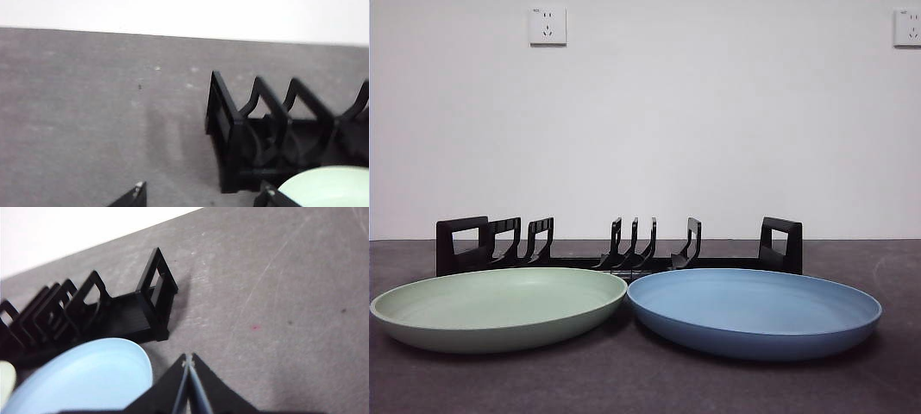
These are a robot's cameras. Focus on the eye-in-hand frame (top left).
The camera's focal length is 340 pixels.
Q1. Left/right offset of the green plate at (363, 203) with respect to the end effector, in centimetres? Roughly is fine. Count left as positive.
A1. -15

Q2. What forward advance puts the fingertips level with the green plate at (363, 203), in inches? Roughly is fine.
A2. 7

